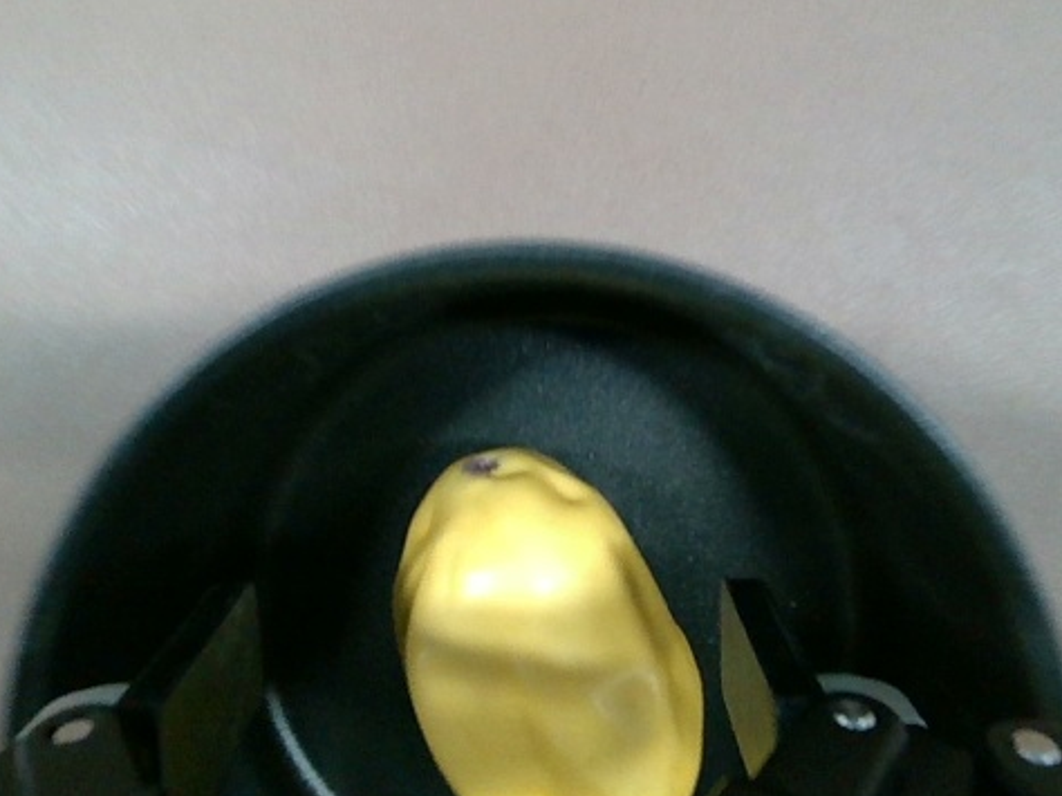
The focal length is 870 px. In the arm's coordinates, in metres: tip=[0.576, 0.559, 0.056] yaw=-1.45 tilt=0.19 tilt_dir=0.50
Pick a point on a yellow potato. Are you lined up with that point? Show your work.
Yellow potato: at (543, 644)
Going straight down, the gripper lands at: (494, 594)
Error right in the picture ≈ 0.009 m
Error up in the picture ≈ -0.009 m
Picture right, in the arm's axes = (cos(yaw), sin(yaw)) = (cos(-1.45), sin(-1.45)) = (0.121, -0.993)
Picture up, in the arm's axes = (-sin(yaw), cos(yaw)) = (0.993, 0.121)
Move = error right × picture right + error up × picture up = 0.009 × (0.121, -0.993) + (-0.009) × (0.993, 0.121) = (-0.008, -0.010) m
Goal = tip + move = (0.576, 0.559) + (-0.008, -0.010) = (0.568, 0.549) m
Distance to move = √((-0.008)² + (-0.010)²) = 0.013 m
Lined up (within 0.02 m)? 0.013 < 0.02, so yes
